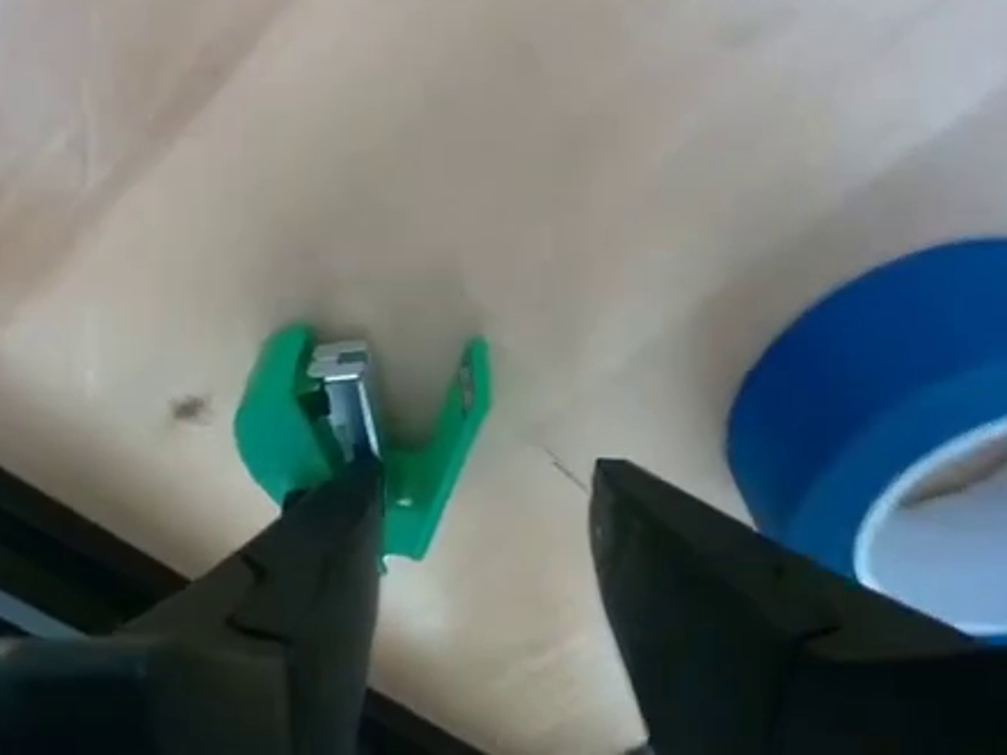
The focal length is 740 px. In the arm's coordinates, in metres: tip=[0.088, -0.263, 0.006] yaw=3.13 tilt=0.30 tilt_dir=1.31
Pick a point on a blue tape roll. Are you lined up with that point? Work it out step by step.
Blue tape roll: pixel (955, 447)
Spot straight below the gripper: (479, 457)
Error right in the picture ~ 0.059 m
Error up in the picture ~ 0.016 m
Picture right, in the arm's axes = (cos(yaw), sin(yaw)) = (cos(3.13), sin(3.13)) = (-1.000, 0.012)
Picture up, in the arm's axes = (-sin(yaw), cos(yaw)) = (-0.012, -1.000)
Move = error right * picture right + error up * picture up = 0.059 * (-1.000, 0.012) + 0.016 * (-0.012, -1.000) = (-0.059, -0.015) m
New position = tip + move = (0.088, -0.263) + (-0.059, -0.015) = (0.029, -0.278) m
Length of the move = sqrt((-0.059)**2 + (-0.015)**2) = 0.061 m
Lined up (within 0.02 m)? 0.061 >= 0.02, so no
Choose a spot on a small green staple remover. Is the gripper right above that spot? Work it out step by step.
Small green staple remover: pixel (358, 426)
Spot straight below the gripper: (479, 457)
Error right in the picture ~ -0.018 m
Error up in the picture ~ 0.007 m
Picture right, in the arm's axes = (cos(yaw), sin(yaw)) = (cos(3.13), sin(3.13)) = (-1.000, 0.012)
Picture up, in the arm's axes = (-sin(yaw), cos(yaw)) = (-0.012, -1.000)
Move = error right * picture right + error up * picture up = -0.018 * (-1.000, 0.012) + 0.007 * (-0.012, -1.000) = (0.018, -0.007) m
New position = tip + move = (0.088, -0.263) + (0.018, -0.007) = (0.106, -0.270) m
Length of the move = sqrt(0.018**2 + (-0.007)**2) = 0.019 m
Lined up (within 0.02 m)? 0.019 < 0.02, so yes
